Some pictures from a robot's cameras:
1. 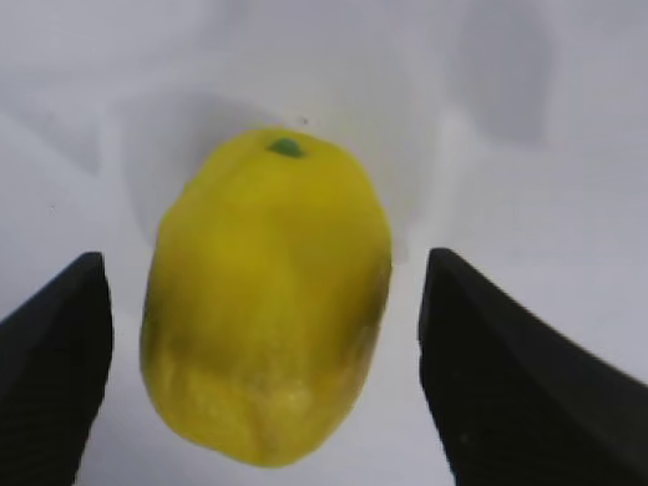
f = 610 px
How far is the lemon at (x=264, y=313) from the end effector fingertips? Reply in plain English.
Something like 1.7cm.
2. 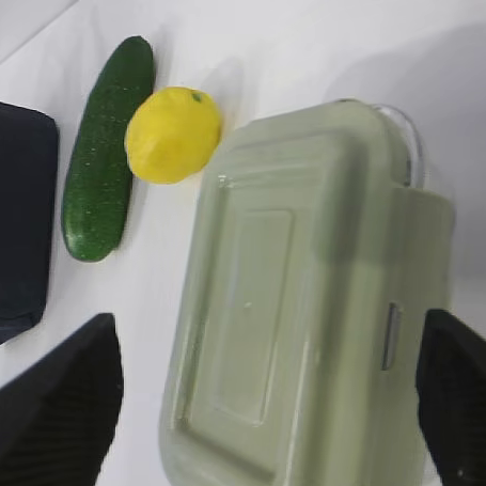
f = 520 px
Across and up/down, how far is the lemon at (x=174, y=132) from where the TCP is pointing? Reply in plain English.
Move the gripper 4.7cm left and 0.6cm up.
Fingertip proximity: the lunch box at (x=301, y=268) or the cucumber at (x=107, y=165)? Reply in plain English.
It's the lunch box.
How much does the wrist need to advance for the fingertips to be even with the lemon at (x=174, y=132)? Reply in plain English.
18.8cm ahead.
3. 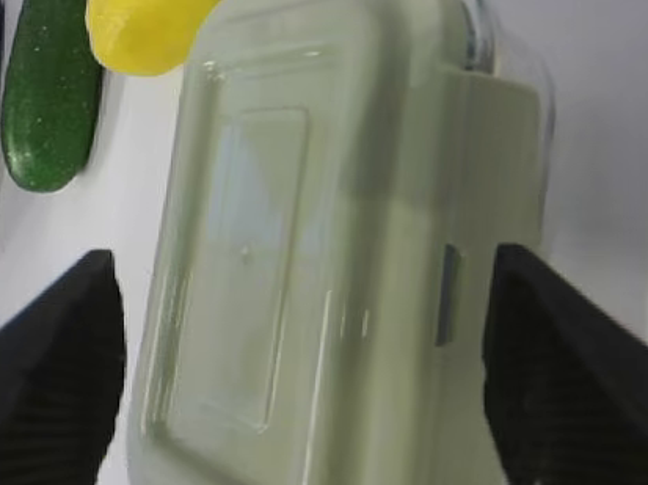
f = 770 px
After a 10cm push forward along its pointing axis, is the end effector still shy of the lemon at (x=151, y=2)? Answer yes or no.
Yes
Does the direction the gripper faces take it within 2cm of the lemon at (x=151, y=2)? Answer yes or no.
No
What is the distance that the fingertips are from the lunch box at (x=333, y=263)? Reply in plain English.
Looks like 2.6cm.
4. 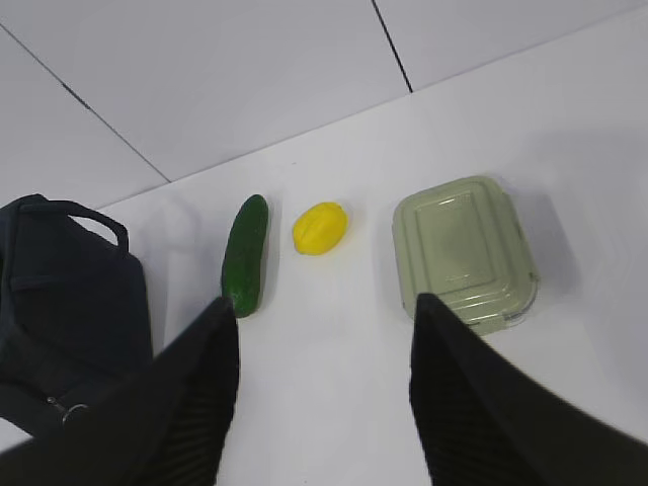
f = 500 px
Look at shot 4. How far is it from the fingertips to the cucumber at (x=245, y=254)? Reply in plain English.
Something like 43.6cm.
